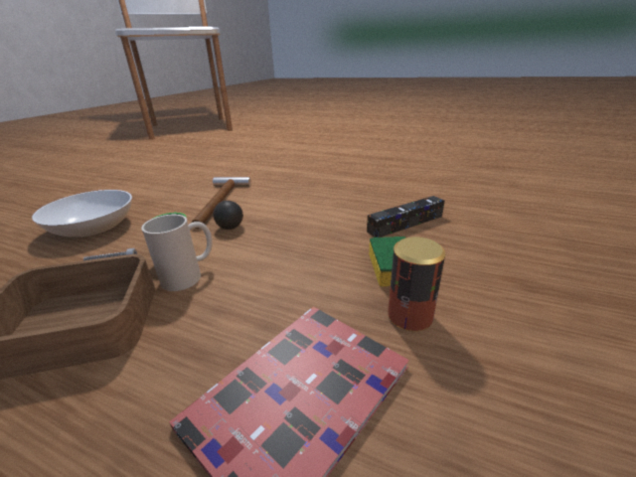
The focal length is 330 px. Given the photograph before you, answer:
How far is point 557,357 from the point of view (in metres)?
0.425

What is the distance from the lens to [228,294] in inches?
21.95

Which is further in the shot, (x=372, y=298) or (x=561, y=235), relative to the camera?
(x=561, y=235)

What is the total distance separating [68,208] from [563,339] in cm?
104.1

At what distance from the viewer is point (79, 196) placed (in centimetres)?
83.3

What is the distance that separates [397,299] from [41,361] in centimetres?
47.3

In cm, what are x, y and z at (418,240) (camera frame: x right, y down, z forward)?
(13.8, 0.3, 45.2)

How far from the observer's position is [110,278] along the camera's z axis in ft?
1.860

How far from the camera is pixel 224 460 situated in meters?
0.318

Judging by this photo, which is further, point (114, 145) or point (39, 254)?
point (114, 145)

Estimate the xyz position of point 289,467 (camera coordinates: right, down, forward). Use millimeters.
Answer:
(-27, 215, 311)

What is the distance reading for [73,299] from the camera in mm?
555

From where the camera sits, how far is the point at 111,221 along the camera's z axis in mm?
737

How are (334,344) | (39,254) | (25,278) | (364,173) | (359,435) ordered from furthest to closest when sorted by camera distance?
(364,173) > (39,254) > (25,278) > (334,344) > (359,435)

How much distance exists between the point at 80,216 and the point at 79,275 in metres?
0.354

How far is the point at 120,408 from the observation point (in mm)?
383

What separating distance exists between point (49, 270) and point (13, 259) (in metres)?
0.237
